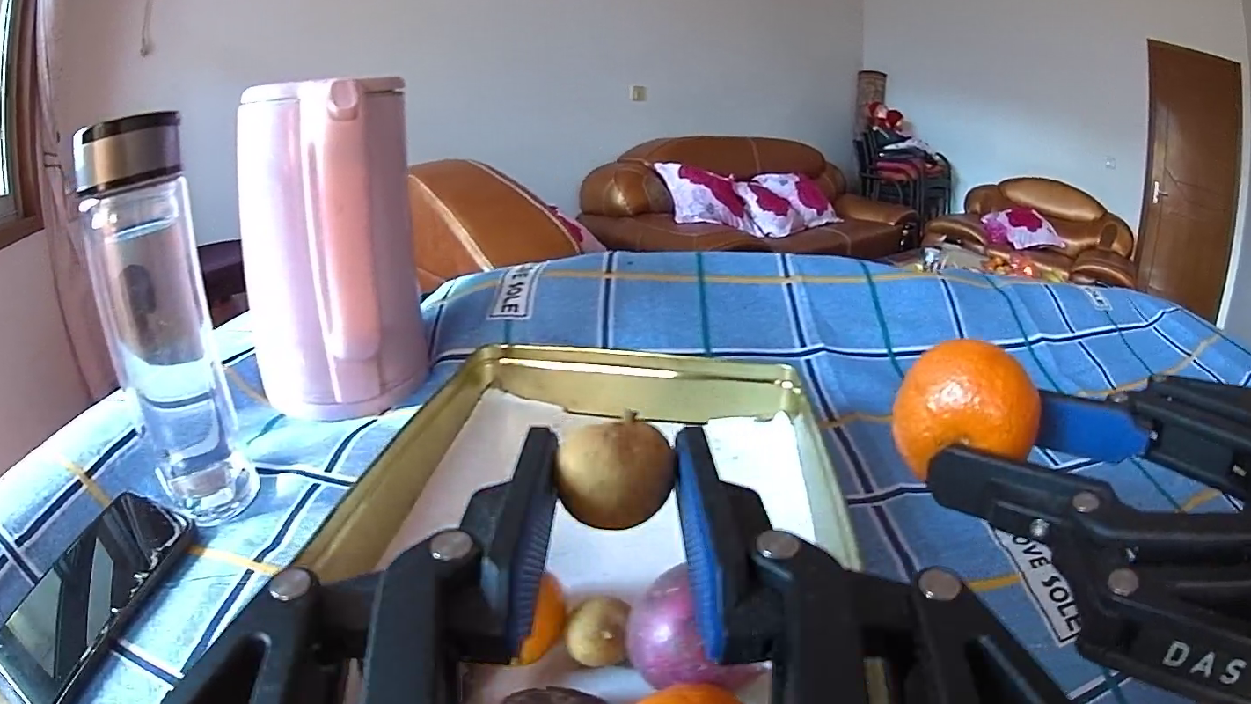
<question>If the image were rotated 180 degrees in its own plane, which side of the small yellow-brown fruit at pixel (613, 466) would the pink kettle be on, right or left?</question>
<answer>Right.</answer>
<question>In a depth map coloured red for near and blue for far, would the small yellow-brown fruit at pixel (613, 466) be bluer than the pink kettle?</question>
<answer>No.</answer>
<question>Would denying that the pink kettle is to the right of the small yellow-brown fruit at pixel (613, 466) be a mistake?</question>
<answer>No.</answer>
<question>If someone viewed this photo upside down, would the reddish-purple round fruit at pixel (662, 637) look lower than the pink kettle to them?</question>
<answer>No.</answer>
